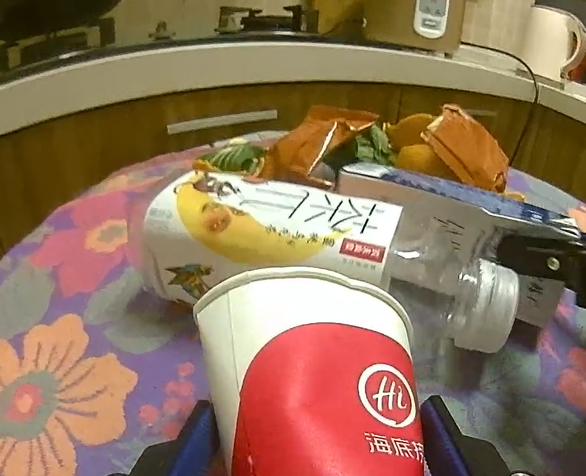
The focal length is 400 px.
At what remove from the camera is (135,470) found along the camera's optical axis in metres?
0.07

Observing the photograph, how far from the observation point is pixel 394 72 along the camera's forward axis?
1.810 ft

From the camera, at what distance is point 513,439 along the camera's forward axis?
0.13m

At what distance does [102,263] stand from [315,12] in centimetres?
76.1

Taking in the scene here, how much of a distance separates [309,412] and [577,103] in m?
0.93

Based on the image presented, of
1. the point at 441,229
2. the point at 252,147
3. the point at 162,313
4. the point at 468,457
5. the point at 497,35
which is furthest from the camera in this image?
the point at 497,35

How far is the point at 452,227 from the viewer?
0.595 ft

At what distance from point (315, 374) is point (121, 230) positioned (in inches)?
9.19

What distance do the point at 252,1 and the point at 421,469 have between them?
1.11 metres

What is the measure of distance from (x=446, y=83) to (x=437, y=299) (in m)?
0.58

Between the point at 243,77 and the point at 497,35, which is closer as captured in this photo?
the point at 243,77

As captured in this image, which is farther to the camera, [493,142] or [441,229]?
[493,142]

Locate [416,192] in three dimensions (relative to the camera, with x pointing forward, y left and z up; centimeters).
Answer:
(19.4, -6.2, 2.5)

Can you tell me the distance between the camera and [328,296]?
11.4cm

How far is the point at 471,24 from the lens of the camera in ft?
3.88

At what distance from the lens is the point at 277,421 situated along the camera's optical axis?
3.39 inches

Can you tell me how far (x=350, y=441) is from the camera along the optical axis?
0.265 feet

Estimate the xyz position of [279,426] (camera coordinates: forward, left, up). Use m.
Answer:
(0.085, 0.004, -0.044)

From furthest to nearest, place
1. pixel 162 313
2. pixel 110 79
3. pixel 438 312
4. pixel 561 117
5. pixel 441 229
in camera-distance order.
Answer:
pixel 561 117 > pixel 110 79 > pixel 162 313 > pixel 441 229 > pixel 438 312

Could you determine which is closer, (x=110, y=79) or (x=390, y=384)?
(x=390, y=384)

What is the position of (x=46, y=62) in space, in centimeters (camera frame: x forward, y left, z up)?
(45.2, 35.5, 27.0)

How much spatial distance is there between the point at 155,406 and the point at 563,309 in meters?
0.24

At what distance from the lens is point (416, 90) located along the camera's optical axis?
1.983 ft
